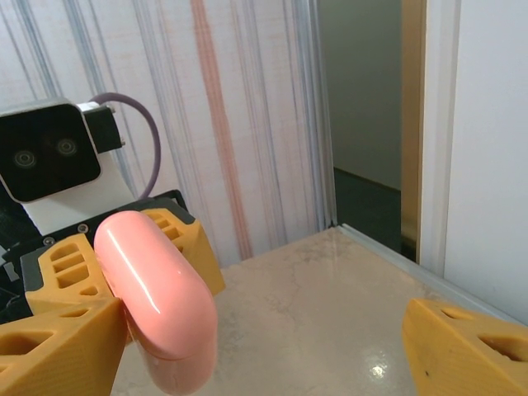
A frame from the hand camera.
**Question:** What is the current distance between the fingertips and the salmon-pink charging case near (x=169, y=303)?
**Answer:** 0.029 metres

